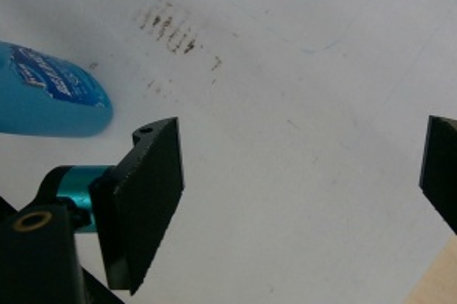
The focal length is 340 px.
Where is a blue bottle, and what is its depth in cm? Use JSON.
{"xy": [10, 89], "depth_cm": 22.0}
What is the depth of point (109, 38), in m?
0.352
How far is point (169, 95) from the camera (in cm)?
34.4
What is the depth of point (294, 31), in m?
0.342
